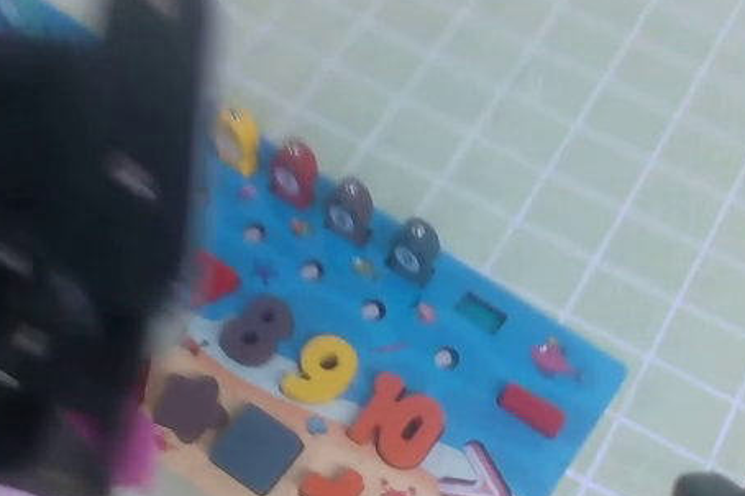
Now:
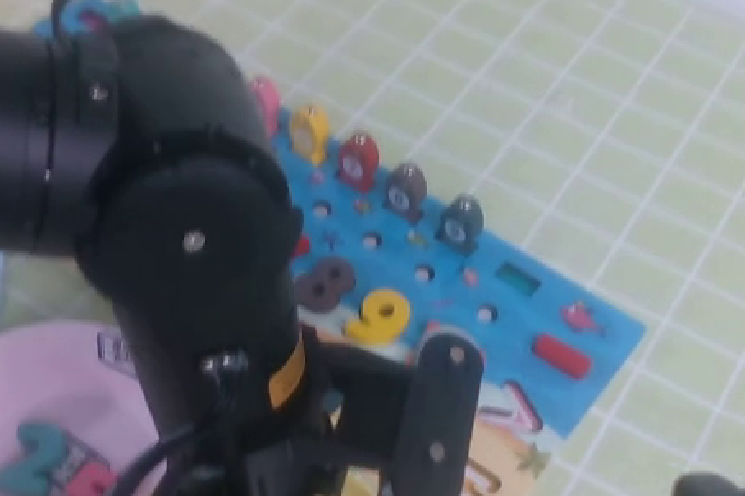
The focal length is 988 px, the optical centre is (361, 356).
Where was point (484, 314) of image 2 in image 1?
[444, 359]
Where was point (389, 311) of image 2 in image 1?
[332, 362]
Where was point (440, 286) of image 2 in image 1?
[392, 326]
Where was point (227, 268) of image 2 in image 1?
moved
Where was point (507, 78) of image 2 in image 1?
[467, 54]
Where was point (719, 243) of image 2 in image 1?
[710, 257]
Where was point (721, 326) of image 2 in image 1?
[712, 360]
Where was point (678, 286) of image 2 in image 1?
[664, 313]
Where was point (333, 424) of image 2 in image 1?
moved
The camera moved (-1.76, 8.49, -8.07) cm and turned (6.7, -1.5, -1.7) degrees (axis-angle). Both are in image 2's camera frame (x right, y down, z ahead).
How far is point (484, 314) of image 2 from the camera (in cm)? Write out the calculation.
Match in image 1: (444, 359)
Lens distortion: small
Without the rotation = (444, 359) rotated by (-6.7, 1.5, 1.7) degrees = (469, 478)
Shift in y = 478 - 314 = 164 px
Pixels from centre = 478 - 356 = 122 px
Depth = (focal length * move down - pixels from centre * move ahead) / shift = (988 * 8.49 - 122 * (-8.07)) / 164 = (8388.12 - (-984.54)) / 164 = 9372.66 / 164 = 57.2 cm
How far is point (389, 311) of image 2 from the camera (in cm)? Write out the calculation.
Match in image 1: (332, 362)
Lens distortion: small
Without the rotation = (332, 362) rotated by (-6.7, 1.5, 1.7) degrees = (356, 478)
Shift in y = 478 - 311 = 167 px
Pixels from centre = 478 - 356 = 122 px
Depth = (focal length * move down - pixels from centre * move ahead) / shift = (988 * 8.49 - 122 * (-8.07)) / 167 = (8388.12 - (-984.54)) / 167 = 9372.66 / 167 = 56.1 cm
